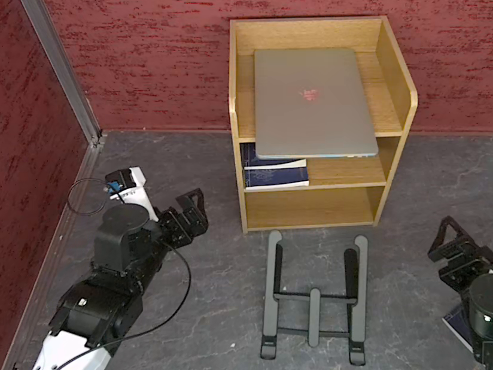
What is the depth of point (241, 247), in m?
1.019
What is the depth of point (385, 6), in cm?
97.0
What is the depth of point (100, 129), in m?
1.258
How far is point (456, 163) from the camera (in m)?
1.178
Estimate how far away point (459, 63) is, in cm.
109.1
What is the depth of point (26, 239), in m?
0.969
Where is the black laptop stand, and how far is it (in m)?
(315, 315), 0.862 m
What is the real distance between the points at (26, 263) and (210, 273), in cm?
41.0
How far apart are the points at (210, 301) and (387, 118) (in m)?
0.524
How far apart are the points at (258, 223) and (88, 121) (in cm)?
58.1
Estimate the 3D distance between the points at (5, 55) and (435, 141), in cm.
105.8
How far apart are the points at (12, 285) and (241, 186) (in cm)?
52.5
